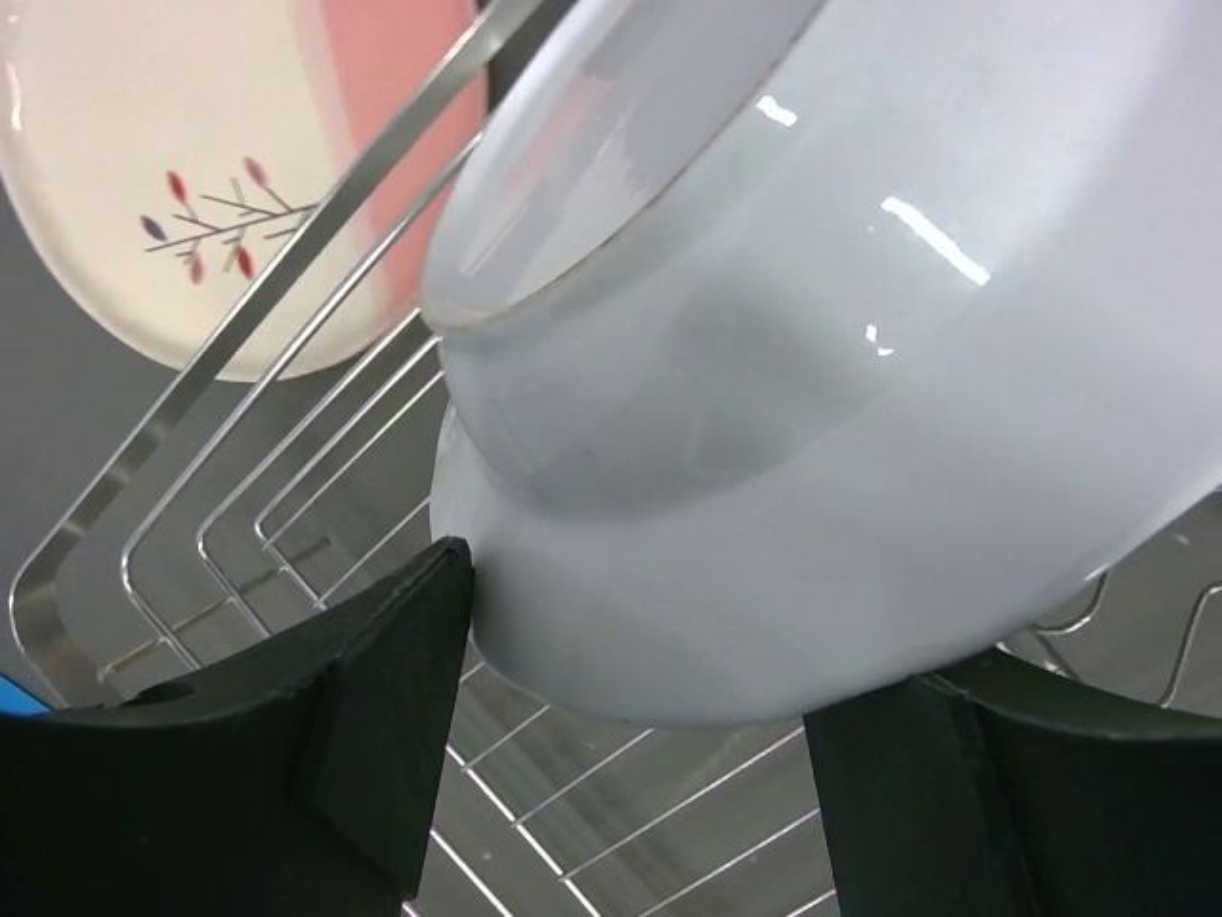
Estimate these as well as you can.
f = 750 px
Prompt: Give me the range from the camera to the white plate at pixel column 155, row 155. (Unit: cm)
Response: I'd say 29.2 centimetres.

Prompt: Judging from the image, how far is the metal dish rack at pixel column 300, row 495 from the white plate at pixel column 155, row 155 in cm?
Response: Just about 14.6 centimetres.

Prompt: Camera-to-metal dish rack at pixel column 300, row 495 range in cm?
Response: I'd say 31.5 centimetres.

